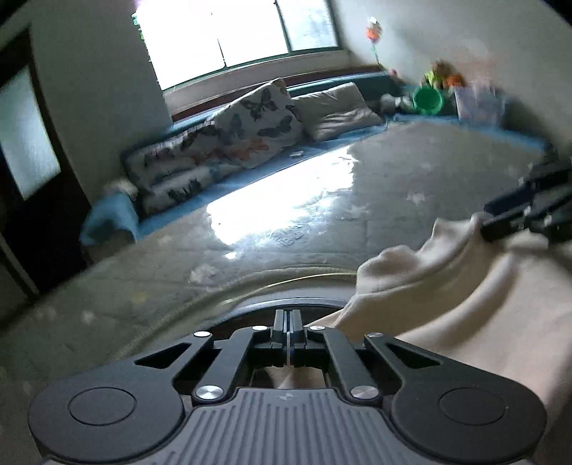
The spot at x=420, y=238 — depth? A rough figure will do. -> ~22 cm
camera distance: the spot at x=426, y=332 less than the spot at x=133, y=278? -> Yes
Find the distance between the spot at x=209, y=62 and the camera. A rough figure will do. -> ~197 cm
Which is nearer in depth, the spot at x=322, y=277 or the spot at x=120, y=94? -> The spot at x=322, y=277
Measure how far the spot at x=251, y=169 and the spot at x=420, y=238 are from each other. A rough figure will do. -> ~134 cm
